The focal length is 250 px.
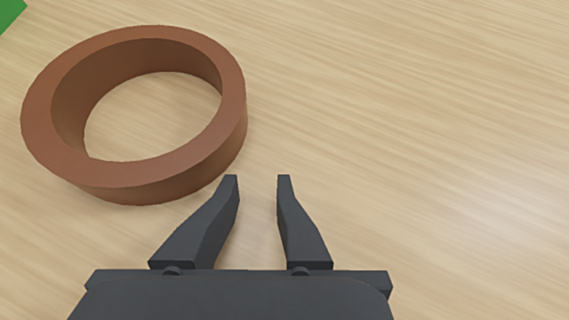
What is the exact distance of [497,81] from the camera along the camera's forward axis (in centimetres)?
18.0

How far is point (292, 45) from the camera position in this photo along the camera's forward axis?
0.589ft

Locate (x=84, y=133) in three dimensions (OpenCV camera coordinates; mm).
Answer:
(-106, -14, 134)

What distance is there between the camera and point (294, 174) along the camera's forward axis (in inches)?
5.23

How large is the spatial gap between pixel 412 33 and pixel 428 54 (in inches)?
0.97

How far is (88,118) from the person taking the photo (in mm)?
138

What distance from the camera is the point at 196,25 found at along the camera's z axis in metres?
0.181

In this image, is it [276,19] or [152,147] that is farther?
[276,19]

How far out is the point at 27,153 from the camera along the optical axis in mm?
126

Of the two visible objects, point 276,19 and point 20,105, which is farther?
point 276,19

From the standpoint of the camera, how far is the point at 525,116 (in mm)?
166

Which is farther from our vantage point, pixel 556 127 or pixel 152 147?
pixel 556 127

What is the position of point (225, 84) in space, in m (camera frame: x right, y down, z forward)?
(-0.030, -0.038, 0.126)

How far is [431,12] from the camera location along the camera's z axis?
0.214 meters

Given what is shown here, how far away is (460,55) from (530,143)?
79 mm

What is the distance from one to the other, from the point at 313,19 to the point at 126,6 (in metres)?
0.139

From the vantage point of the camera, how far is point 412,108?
0.161 meters

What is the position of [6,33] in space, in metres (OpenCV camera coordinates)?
(-0.179, -0.082, 0.162)

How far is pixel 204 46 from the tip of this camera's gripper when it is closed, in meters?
0.084

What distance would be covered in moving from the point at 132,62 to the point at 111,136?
0.150 feet

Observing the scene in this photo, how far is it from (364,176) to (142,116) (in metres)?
0.128

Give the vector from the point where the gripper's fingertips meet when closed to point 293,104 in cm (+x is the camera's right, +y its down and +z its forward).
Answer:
(1.8, -4.8, 3.6)

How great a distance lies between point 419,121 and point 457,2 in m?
0.152

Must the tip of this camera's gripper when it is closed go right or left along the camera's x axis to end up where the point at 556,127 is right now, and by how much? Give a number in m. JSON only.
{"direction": "right", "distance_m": 0.191}
